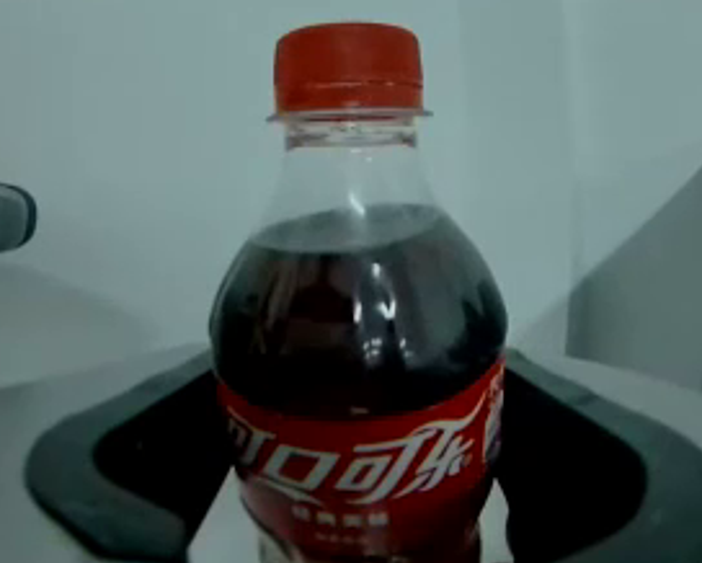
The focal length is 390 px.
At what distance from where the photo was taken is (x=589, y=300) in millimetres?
490

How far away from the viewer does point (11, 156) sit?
0.20 meters

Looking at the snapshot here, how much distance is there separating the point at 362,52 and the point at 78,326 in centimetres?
29.9

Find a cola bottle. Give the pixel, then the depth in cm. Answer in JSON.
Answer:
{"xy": [357, 368], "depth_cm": 6.2}

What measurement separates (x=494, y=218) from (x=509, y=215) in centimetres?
2.2

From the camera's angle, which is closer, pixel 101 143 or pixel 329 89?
pixel 329 89

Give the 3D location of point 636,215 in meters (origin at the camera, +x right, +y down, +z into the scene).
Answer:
(0.346, -0.062, 0.405)

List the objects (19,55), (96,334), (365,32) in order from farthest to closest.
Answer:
1. (96,334)
2. (19,55)
3. (365,32)

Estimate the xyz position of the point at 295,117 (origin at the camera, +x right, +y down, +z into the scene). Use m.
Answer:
(-0.010, -0.028, 0.062)

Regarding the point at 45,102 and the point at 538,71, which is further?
the point at 538,71

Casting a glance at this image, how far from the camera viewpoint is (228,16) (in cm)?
26.2

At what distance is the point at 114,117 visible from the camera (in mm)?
237

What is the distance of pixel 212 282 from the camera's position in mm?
330

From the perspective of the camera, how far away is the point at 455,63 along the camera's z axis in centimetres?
44.1

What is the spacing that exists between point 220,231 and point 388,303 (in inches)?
11.25

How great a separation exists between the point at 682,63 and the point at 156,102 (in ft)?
1.73

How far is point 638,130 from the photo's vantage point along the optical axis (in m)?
0.36

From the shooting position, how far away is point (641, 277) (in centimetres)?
42.5
